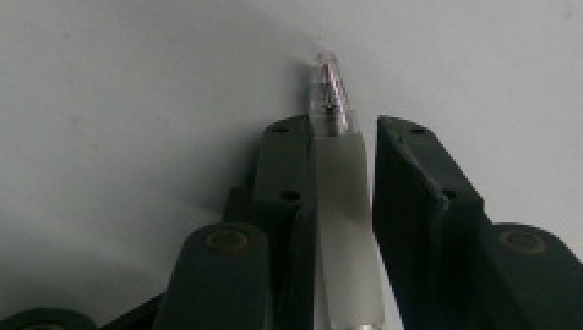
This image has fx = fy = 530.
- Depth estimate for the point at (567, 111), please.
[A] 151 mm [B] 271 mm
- A
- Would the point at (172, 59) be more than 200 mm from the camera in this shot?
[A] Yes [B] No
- B
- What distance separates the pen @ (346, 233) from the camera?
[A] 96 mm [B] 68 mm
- A
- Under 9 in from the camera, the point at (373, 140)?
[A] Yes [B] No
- A
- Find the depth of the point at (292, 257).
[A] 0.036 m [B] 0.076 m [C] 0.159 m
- B
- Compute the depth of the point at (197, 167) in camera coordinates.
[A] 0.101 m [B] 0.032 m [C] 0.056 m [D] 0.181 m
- A
